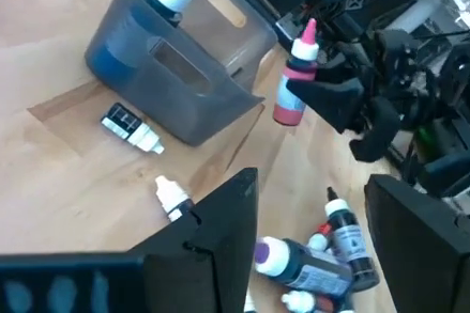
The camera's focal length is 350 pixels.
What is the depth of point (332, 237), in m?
0.293
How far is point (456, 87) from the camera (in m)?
0.314
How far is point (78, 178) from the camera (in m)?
0.176
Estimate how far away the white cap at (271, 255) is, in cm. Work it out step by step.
Real size: about 2.3 cm
Edges: (265, 274), (277, 239)
Size in the image = sqrt((277 - 265)^2 + (274 - 239)^2) = 37 px
Depth = focal length * real size / size in the image = 350 * 2.3 / 37 = 21.8 cm
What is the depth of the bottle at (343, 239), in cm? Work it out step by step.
Real size: about 2.5 cm
Edges: (333, 243), (360, 233)
Size in the image = sqrt((360 - 333)^2 + (243 - 233)^2) = 29 px
Depth = focal length * real size / size in the image = 350 * 2.5 / 29 = 30.2 cm
